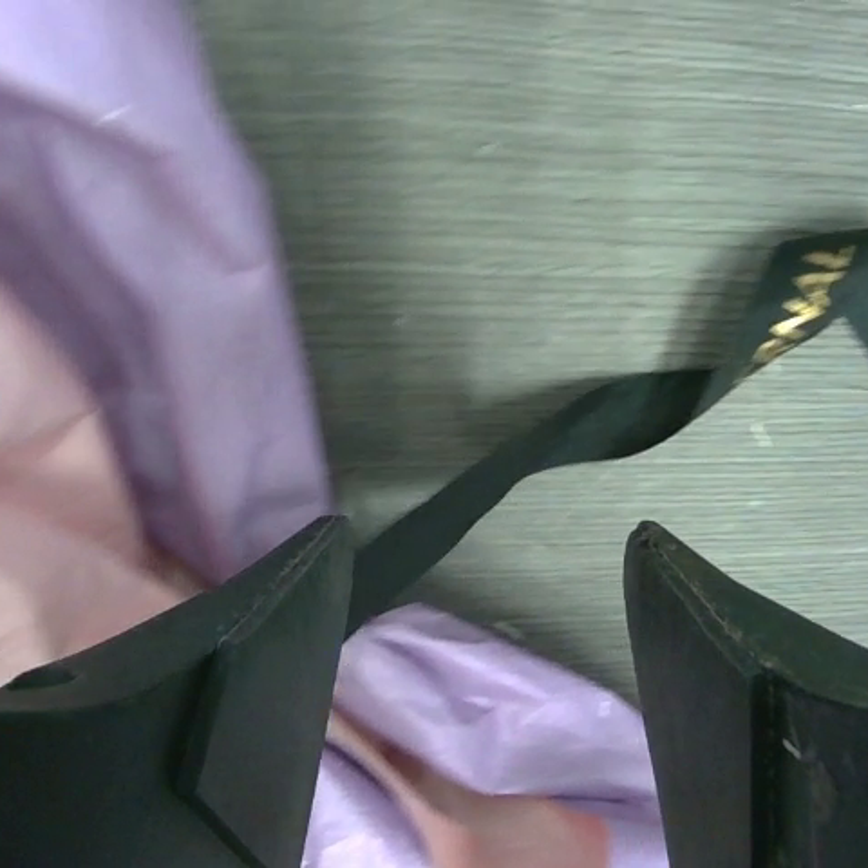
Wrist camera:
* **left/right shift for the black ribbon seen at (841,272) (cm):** 9.2 right
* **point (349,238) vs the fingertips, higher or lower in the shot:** higher
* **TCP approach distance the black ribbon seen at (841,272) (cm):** 8.0
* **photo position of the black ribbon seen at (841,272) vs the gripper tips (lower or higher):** higher
